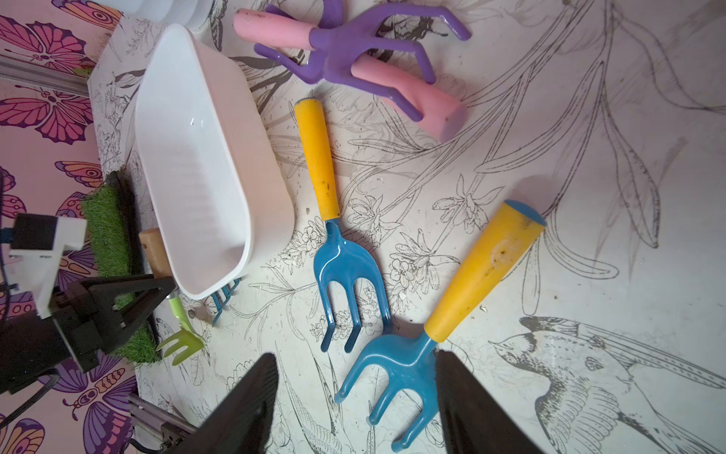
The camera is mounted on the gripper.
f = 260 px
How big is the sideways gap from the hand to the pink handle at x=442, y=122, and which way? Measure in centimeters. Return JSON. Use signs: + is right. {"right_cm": 5.2}
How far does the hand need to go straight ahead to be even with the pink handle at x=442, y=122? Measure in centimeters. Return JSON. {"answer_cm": 10.7}
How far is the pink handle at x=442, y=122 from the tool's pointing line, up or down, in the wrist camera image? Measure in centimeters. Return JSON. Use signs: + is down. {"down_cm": -6.9}
